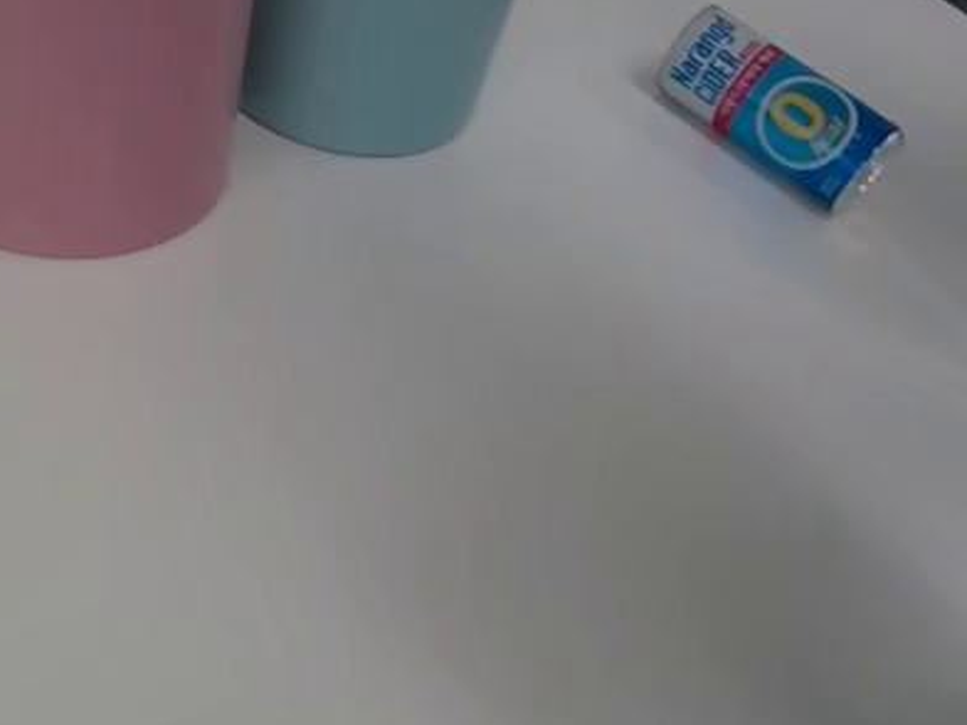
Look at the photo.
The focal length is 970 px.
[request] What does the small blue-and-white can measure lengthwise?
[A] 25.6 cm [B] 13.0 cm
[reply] [B]
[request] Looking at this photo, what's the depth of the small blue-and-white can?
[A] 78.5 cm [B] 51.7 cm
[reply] [B]
